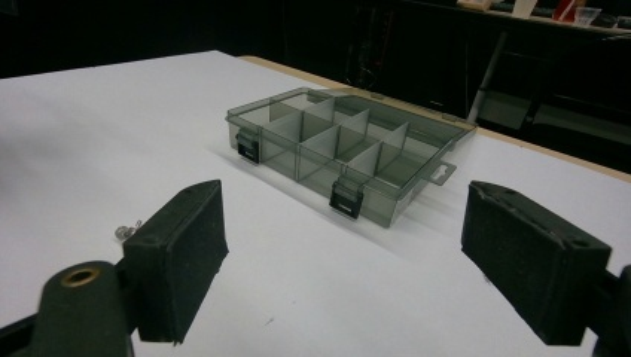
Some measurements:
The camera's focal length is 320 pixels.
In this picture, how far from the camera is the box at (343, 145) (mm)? 332mm
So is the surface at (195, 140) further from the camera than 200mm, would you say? yes
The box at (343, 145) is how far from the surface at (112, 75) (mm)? 408mm
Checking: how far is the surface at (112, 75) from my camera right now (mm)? 505mm
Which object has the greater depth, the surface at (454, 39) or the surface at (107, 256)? the surface at (454, 39)
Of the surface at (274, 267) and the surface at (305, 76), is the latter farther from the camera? yes
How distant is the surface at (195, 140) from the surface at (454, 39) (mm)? 1565mm
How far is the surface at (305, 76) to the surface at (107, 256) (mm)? 474mm
